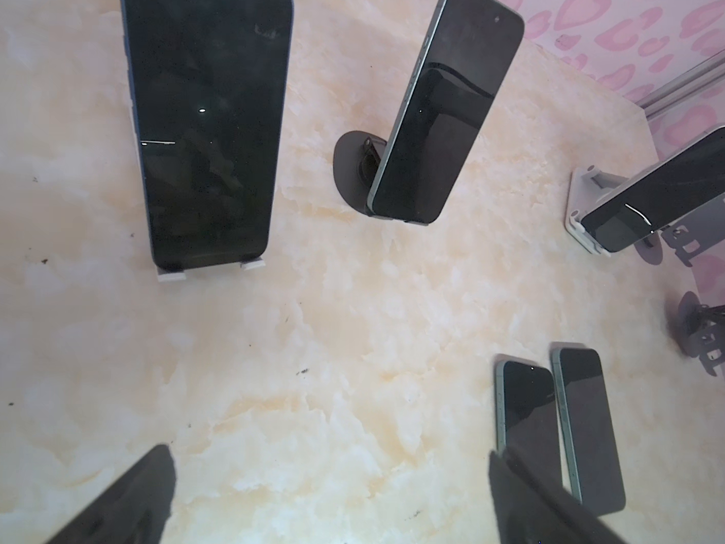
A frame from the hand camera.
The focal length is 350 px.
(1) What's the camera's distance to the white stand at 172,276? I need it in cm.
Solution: 19.8
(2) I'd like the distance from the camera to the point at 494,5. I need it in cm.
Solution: 22.6
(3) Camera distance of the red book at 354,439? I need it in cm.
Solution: not in view
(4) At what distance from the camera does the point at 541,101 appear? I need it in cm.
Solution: 52.4
